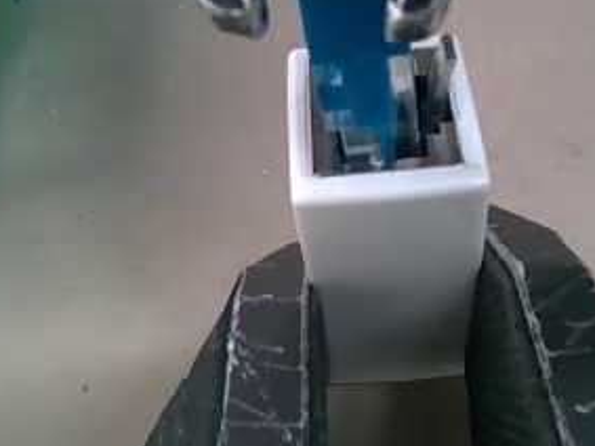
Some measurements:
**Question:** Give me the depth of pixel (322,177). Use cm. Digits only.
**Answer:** 7.6

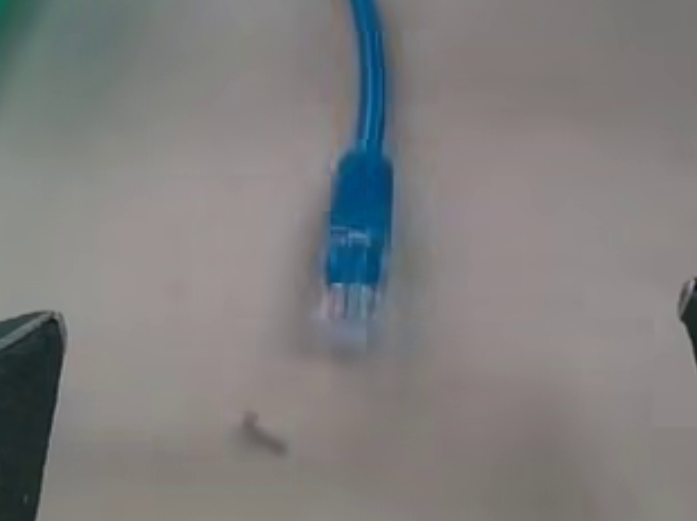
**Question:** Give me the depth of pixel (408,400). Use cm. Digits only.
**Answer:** 13.3

